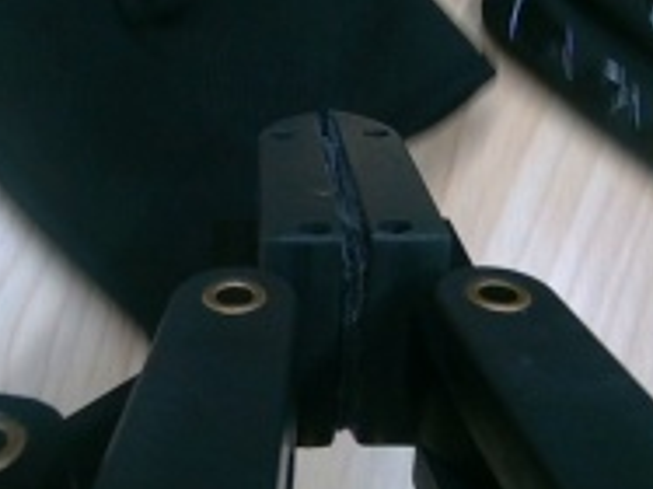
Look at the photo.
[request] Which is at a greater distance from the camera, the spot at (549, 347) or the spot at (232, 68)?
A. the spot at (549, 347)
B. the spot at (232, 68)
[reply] B
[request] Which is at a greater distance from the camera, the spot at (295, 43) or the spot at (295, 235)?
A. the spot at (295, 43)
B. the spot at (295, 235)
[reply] A
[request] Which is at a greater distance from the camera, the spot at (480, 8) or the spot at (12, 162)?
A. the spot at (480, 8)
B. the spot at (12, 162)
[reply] A
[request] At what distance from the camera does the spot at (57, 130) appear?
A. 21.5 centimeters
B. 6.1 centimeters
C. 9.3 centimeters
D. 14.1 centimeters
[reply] D
